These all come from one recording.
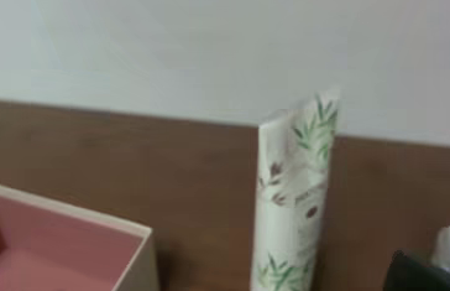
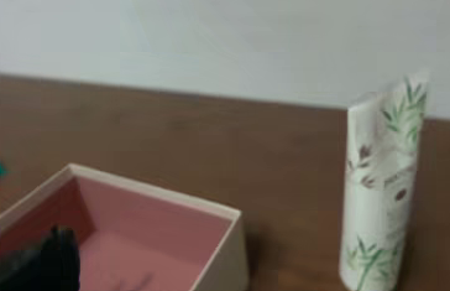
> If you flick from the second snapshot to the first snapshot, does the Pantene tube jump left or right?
left
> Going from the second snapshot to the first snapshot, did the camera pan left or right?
right
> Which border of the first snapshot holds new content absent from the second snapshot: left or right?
right
